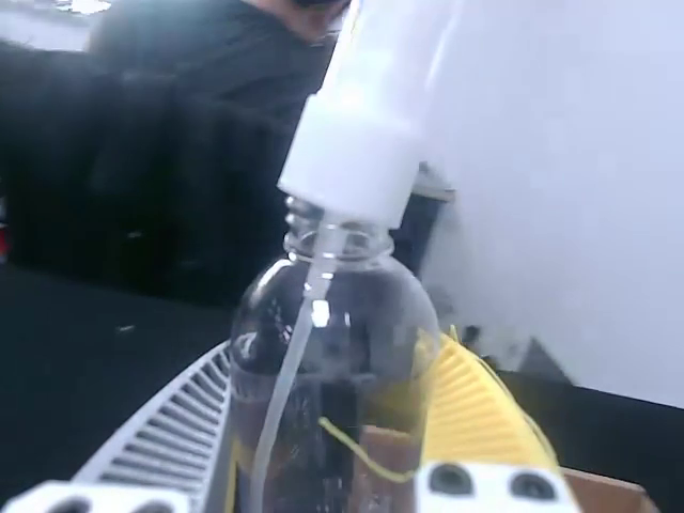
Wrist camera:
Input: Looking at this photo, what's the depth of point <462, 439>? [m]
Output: around 0.091 metres
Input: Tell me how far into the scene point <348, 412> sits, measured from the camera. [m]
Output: around 0.088 metres
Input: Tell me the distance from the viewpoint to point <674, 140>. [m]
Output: around 0.913 metres
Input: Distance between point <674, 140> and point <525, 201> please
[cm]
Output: around 48.3 centimetres
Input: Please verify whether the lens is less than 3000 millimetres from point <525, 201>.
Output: yes
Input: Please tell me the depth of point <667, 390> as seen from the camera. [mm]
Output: around 831 millimetres
